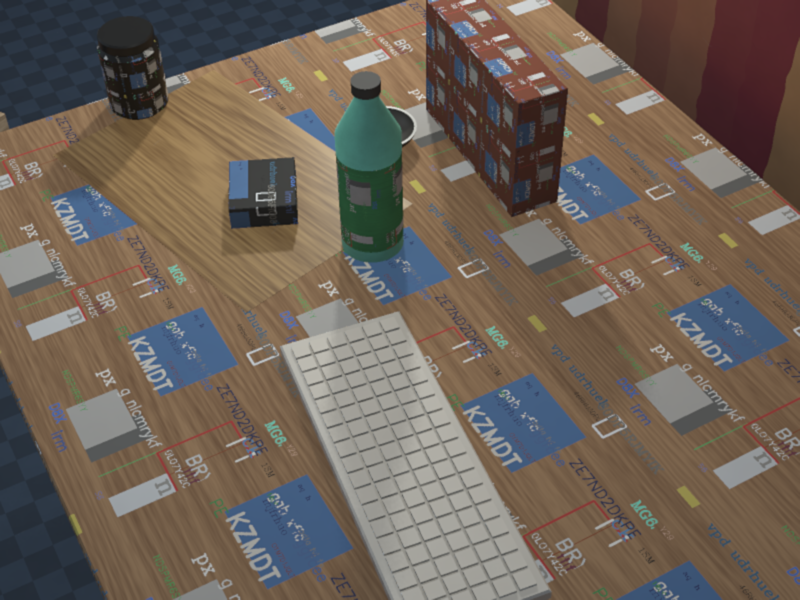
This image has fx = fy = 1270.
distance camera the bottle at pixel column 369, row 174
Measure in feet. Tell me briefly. 4.3 ft or so.
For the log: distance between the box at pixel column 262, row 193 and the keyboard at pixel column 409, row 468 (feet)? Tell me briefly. About 1.3 ft apart.
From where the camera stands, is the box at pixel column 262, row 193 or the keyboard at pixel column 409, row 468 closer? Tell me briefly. Closer: the keyboard
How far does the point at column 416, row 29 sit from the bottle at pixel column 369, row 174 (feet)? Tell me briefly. About 1.5 ft, straight-line.
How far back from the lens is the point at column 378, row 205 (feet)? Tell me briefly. The point at column 378, row 205 sits about 4.4 ft away.
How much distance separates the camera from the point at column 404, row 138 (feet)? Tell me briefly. I'd estimate 5.0 ft.
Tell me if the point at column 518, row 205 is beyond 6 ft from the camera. no
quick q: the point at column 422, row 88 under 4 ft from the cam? no
